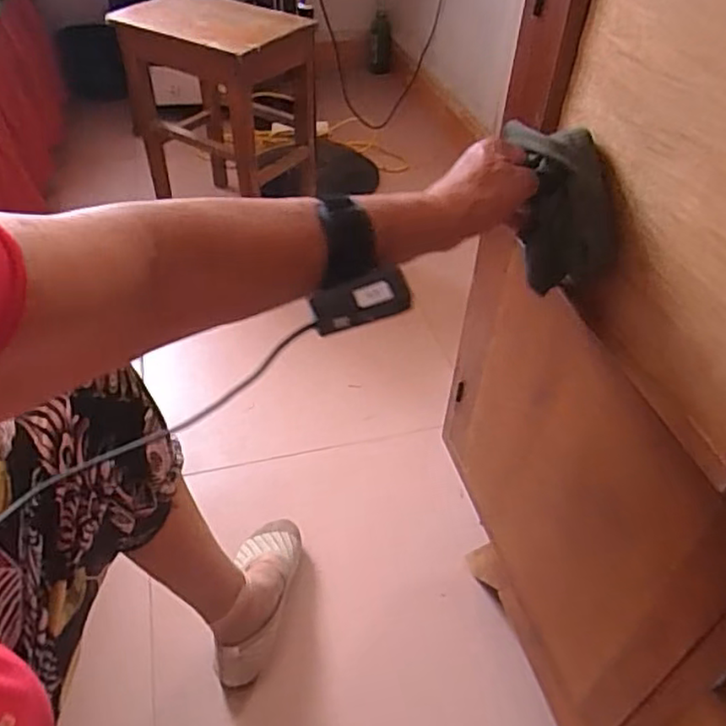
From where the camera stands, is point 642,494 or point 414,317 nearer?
point 642,494

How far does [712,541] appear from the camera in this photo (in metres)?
0.448

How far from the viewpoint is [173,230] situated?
38.5 centimetres

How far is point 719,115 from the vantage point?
407mm

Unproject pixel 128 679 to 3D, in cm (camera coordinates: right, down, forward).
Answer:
(-30.3, 41.0, 82.7)

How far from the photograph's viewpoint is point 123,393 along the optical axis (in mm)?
647

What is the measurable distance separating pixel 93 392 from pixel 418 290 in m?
0.791

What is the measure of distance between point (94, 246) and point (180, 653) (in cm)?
68.7

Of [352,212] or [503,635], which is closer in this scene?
[352,212]

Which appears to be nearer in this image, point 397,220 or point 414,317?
point 397,220

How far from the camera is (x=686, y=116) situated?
431 mm

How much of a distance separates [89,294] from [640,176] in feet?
1.299

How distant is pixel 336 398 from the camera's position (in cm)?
121.3

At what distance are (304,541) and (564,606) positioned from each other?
42.2 centimetres

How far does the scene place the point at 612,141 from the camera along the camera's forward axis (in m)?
0.509

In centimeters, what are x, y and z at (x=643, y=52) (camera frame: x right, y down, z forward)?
(20.2, -22.3, 46.0)

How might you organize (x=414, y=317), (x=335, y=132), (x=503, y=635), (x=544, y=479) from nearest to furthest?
(x=544, y=479) < (x=503, y=635) < (x=414, y=317) < (x=335, y=132)

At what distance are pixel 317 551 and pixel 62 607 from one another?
500mm

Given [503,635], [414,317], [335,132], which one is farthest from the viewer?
[335,132]

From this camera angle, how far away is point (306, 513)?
1.039m

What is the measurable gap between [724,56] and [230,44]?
1026 millimetres

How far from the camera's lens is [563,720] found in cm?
71.5

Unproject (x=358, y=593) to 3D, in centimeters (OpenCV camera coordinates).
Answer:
(-0.7, 34.5, 95.9)
